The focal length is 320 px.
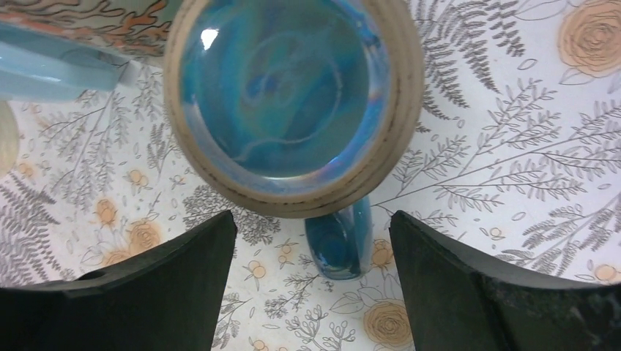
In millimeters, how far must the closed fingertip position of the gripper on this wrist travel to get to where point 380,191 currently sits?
75

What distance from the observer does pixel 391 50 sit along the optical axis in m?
0.083

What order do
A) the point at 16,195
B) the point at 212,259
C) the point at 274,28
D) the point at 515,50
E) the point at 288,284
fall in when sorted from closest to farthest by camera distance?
the point at 274,28 → the point at 212,259 → the point at 515,50 → the point at 288,284 → the point at 16,195

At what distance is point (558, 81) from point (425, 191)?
9.5 cm

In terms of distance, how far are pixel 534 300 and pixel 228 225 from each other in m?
0.115

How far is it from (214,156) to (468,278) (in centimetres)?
7.8

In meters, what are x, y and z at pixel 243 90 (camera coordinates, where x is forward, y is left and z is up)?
(0.092, 0.020, 0.026)

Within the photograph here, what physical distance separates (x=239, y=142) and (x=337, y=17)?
0.044m

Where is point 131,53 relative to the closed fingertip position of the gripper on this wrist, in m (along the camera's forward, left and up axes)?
(0.003, 0.087, 0.079)

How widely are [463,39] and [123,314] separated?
0.202 meters

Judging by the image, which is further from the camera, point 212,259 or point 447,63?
point 447,63

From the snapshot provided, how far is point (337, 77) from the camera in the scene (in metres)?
0.085

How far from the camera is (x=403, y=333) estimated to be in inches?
8.96

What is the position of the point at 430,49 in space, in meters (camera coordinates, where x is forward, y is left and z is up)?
(0.185, -0.069, 0.076)

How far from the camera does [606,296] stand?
4.2 cm

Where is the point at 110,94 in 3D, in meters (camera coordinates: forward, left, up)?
(0.233, 0.151, 0.063)

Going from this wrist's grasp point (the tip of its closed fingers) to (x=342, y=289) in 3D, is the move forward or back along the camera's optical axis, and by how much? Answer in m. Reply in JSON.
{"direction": "forward", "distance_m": 0.080}

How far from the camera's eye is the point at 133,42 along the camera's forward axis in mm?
142

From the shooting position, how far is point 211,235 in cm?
11.6

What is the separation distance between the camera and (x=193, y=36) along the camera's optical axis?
8.8 centimetres

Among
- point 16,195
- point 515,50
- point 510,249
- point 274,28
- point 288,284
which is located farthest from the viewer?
point 16,195

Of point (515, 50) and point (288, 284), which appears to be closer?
point (515, 50)

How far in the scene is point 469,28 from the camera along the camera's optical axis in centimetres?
17.9

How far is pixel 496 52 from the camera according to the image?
17.8cm

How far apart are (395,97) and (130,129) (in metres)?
0.220

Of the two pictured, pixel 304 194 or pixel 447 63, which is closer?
pixel 304 194

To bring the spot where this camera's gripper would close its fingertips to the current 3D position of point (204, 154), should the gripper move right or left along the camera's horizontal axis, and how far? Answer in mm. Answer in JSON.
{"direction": "left", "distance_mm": 33}
